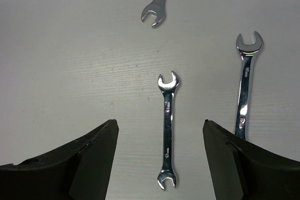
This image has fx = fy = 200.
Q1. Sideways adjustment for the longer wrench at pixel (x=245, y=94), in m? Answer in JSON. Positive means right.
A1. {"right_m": 0.104}

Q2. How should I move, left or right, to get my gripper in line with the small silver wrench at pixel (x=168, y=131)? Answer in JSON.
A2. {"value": "right"}

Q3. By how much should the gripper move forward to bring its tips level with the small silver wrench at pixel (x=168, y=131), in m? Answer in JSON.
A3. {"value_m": 0.054}

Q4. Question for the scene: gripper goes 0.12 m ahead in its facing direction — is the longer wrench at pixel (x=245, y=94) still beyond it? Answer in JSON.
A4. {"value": false}

